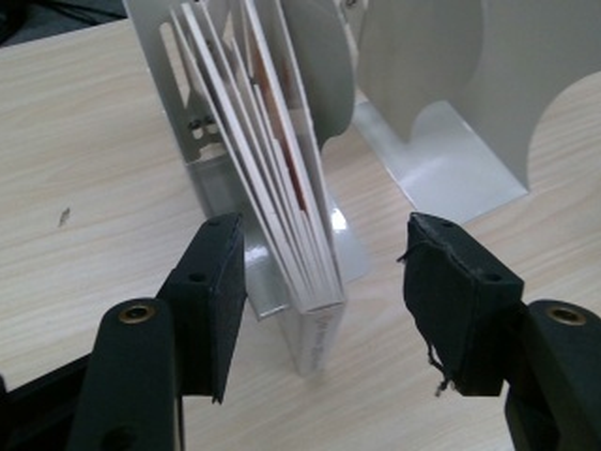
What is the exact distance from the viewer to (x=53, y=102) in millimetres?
357

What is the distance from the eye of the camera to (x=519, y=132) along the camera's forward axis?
0.29 metres

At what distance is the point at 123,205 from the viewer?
0.30 metres

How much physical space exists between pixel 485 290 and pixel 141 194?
11.10 inches

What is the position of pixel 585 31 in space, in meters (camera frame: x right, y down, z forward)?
(0.158, -0.108, 0.228)

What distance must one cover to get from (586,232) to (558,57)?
12.4cm

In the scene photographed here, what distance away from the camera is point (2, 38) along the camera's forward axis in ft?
4.72

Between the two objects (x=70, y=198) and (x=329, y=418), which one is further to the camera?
(x=70, y=198)

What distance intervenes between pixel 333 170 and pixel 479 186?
11.1cm

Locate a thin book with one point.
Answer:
(308, 233)

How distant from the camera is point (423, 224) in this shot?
0.10m

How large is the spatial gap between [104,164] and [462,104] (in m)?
0.29

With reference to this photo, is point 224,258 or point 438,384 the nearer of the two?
point 224,258

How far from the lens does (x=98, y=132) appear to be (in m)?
0.34

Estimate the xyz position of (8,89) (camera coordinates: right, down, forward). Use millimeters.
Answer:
(-270, -126, 365)

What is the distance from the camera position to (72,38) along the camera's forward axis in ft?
1.33

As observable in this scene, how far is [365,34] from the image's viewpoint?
0.30 meters

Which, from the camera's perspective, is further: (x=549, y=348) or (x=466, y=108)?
(x=466, y=108)
